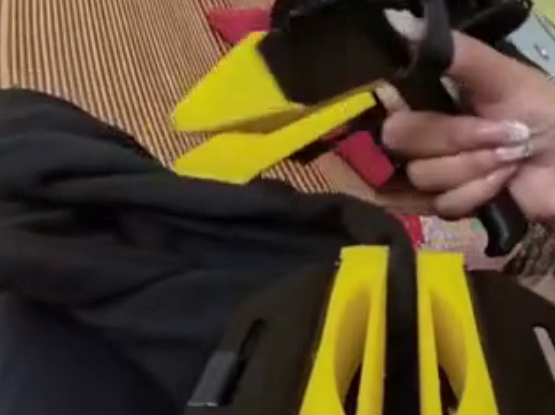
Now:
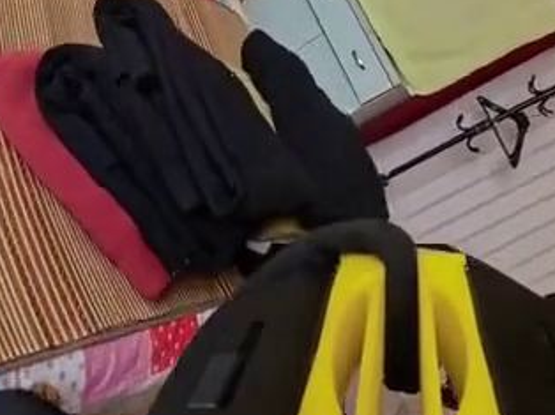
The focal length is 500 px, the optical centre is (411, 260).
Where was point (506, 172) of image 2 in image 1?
out of view
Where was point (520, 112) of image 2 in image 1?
out of view
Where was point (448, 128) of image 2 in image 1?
out of view
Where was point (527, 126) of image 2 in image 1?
out of view
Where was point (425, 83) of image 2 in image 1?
out of view
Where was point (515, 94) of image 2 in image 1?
out of view
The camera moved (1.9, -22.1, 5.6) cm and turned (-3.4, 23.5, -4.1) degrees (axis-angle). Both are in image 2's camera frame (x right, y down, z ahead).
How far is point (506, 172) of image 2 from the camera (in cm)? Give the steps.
Match in image 1: out of view, so can't triangulate
Estimated depth ~ 290.5 cm
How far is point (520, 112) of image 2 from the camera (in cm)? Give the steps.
Match in image 1: out of view, so can't triangulate
Estimated depth ~ 276.4 cm
